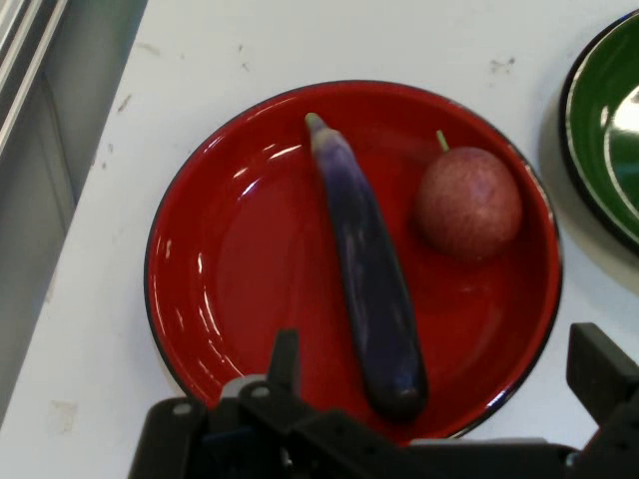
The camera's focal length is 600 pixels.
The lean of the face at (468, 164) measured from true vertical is 77 degrees.
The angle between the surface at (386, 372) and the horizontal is 6 degrees.
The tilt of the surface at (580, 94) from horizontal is 44 degrees.
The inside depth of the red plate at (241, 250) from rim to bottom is 3 centimeters.
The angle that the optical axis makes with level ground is 64 degrees.
